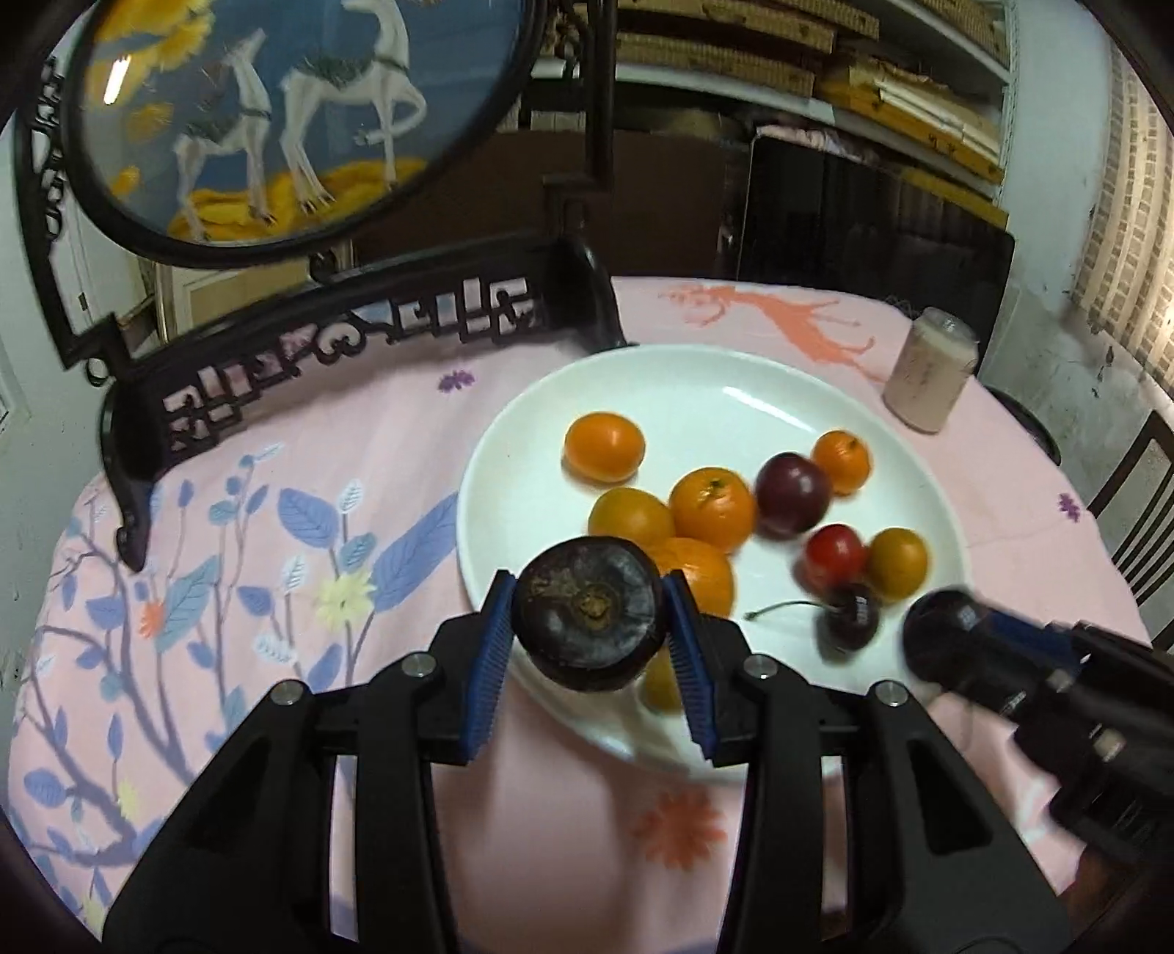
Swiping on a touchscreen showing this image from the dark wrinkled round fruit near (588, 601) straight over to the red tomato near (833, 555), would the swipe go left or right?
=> right
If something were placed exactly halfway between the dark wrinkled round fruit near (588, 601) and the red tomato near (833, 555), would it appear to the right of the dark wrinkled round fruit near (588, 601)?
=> yes
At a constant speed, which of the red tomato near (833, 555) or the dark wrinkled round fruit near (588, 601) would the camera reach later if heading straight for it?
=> the red tomato
